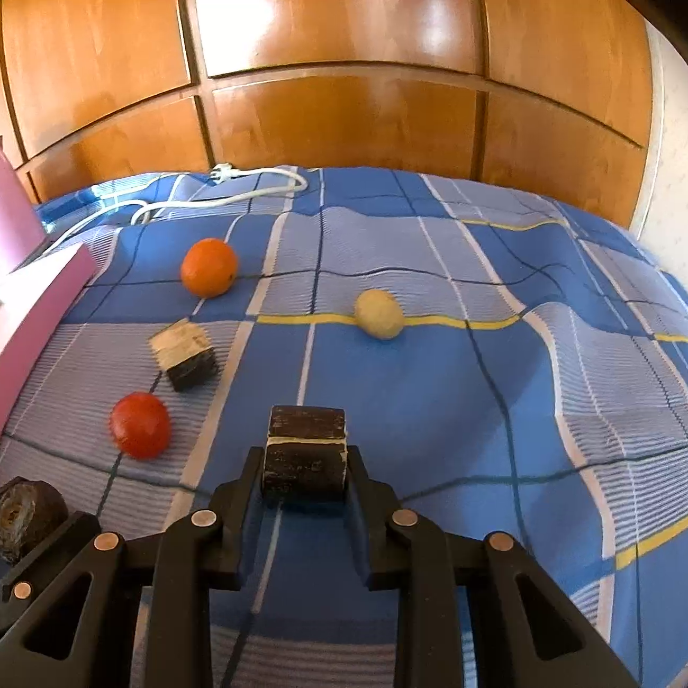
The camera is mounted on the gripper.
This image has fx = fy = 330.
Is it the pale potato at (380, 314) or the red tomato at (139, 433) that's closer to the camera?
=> red tomato
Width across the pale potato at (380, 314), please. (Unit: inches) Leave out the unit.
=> 1.2
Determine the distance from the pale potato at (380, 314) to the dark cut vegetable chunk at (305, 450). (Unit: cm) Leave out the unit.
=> 8.9
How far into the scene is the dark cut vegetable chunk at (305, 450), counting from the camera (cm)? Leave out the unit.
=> 10.0
